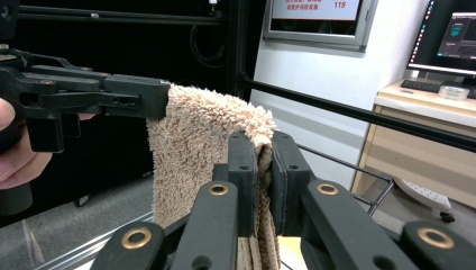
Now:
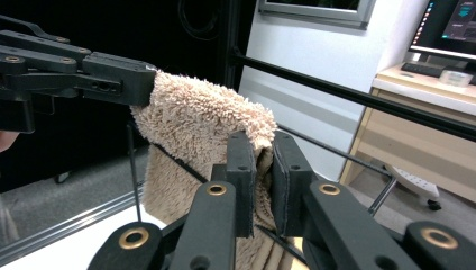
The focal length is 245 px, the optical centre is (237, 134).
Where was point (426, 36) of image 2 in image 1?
[422, 54]
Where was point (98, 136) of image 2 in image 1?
[116, 160]
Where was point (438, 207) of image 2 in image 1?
[451, 219]
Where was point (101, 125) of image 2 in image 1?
[119, 149]
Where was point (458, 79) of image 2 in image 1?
[456, 94]
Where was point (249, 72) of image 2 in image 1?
[257, 95]
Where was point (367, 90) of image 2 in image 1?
[370, 107]
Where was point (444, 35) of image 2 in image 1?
[438, 53]
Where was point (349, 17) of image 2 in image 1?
[348, 41]
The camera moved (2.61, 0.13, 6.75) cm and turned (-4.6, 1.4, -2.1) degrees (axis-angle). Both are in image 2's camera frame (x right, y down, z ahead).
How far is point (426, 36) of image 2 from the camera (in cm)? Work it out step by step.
In image 1: (422, 54)
Lens distortion: small
With the camera's turn undone = (422, 54) rotated by (4.6, -1.4, 2.1) degrees = (421, 40)
Disparity in x = 421 − 426 = -5 px, too small to triangulate
Depth ≈ 128.0 cm
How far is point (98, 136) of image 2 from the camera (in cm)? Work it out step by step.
In image 1: (116, 160)
Lens distortion: small
With the camera's turn undone = (116, 160) rotated by (4.6, -1.4, 2.1) degrees = (109, 136)
Disparity in x = 109 − 98 = 11 px
Pixels from centre = 109 − 237 = -128 px
Depth = (focal length × move right − pixels from centre × move ahead) ÷ disparity = (245 × 2.61 − (-128) × 6.75) ÷ 11 = (639.45 − (-864)) ÷ 11 = 1503.45 ÷ 11 = 136.7 cm
